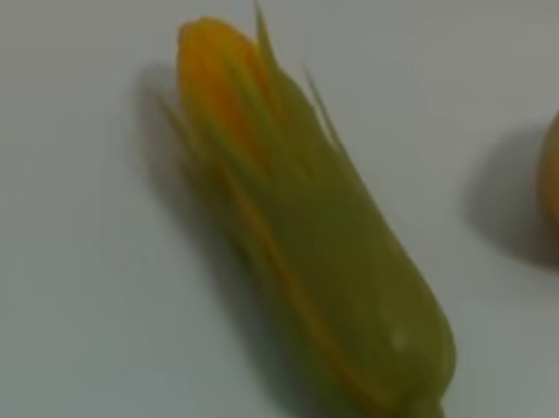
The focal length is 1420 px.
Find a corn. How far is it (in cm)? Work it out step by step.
Position in the image: (315, 243)
Endpoints: (250, 274), (374, 202)
Span in pixels = sqrt((374 - 250)^2 + (274 - 202)^2) = 143 px
True span: about 4.7 cm
Distance from the camera = focal length * true span / span in pixels = 1420 * 4.7 / 143 = 46.7 cm
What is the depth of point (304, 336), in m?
0.44
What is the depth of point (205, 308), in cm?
47.4
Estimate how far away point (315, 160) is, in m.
0.46
